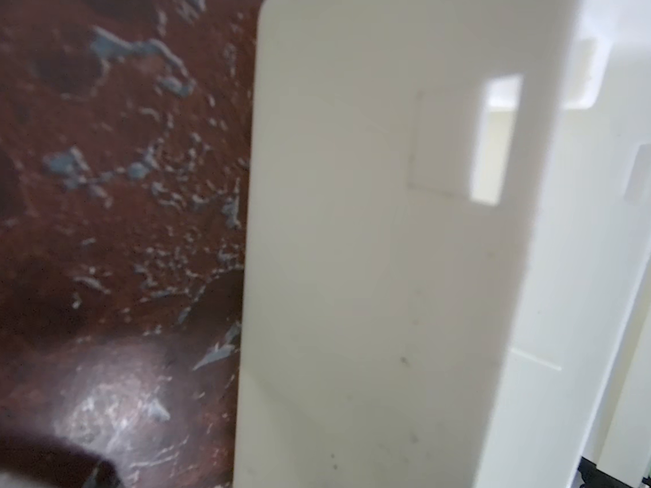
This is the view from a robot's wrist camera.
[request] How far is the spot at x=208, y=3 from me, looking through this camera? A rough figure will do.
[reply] 0.08 metres
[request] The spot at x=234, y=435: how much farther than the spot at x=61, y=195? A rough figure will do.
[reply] 0.04 metres
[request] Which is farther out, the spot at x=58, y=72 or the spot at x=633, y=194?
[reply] The spot at x=633, y=194
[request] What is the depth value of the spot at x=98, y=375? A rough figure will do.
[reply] 0.08 metres
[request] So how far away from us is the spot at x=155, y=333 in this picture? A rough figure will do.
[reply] 0.09 metres
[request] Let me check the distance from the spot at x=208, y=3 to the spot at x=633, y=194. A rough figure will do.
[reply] 0.12 metres
